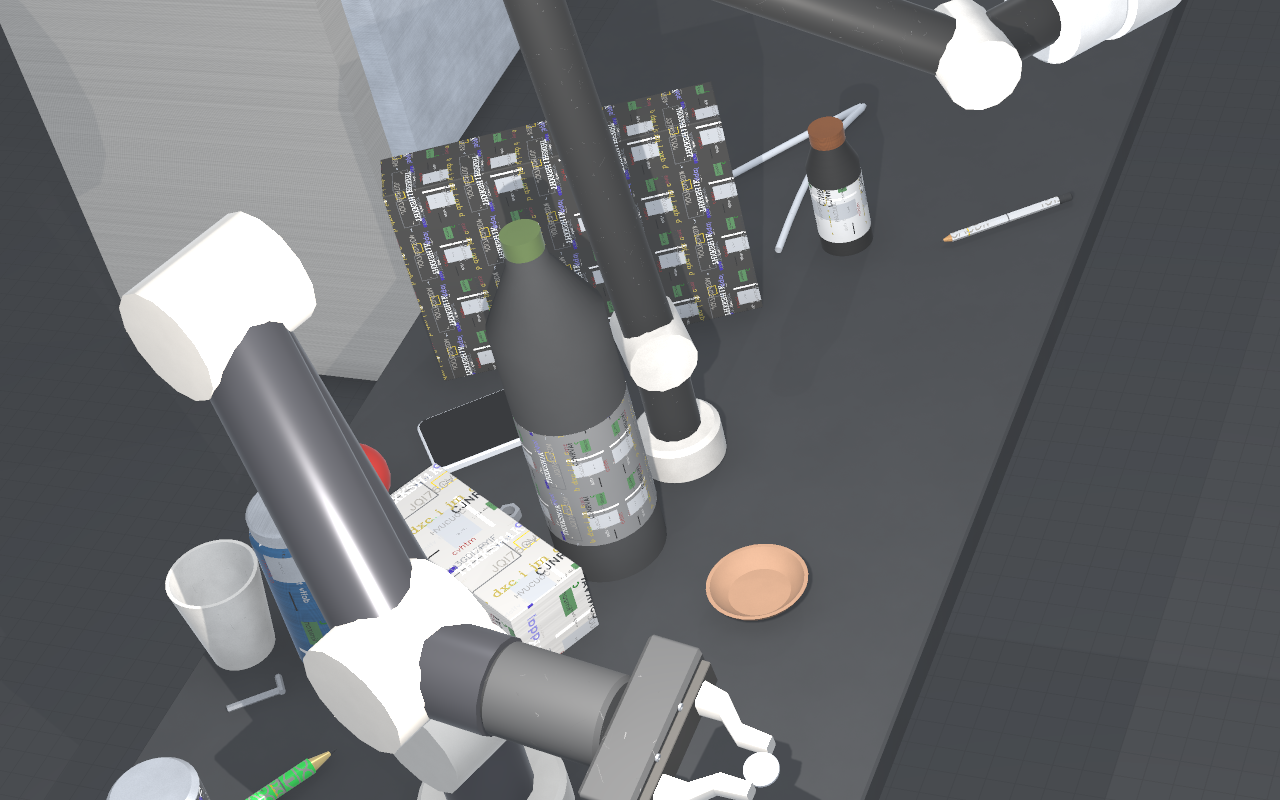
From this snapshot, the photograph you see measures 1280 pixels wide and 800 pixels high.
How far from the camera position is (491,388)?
219.7 cm

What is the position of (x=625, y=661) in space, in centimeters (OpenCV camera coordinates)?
(-1.1, 19.4, 193.1)

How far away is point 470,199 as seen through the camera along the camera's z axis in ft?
6.882

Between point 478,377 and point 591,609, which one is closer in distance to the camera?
point 591,609

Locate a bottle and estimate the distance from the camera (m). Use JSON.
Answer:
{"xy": [837, 190], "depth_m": 2.185}

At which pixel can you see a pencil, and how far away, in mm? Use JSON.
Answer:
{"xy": [1008, 217], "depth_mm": 2217}

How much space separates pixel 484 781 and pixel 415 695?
0.746ft

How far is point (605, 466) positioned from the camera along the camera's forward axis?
1923mm

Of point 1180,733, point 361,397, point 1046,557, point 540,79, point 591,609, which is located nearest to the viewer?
point 540,79

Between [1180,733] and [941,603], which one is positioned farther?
[1180,733]

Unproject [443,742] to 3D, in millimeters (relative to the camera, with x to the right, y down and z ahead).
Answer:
(-129, 225, 1708)

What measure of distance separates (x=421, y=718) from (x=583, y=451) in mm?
381

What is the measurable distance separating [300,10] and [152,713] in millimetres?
836

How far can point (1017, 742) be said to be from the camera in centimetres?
274.7

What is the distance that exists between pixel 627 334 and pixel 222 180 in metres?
1.384

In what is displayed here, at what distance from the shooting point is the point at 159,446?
3.406 meters

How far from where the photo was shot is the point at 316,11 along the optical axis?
9.800 ft

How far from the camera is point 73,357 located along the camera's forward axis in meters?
3.589

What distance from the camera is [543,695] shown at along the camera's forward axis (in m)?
1.532
